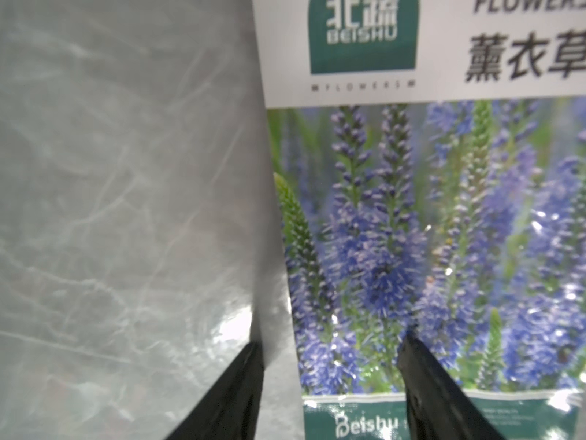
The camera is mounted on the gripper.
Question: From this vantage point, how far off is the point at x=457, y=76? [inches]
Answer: 2 inches.

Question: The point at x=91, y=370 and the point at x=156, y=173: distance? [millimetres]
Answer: 84 millimetres.

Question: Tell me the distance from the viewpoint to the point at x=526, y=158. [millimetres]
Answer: 60 millimetres.

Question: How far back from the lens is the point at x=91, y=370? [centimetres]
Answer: 11 centimetres.

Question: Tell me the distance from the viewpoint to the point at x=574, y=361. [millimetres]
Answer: 72 millimetres.

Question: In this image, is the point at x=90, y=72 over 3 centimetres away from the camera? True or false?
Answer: True.

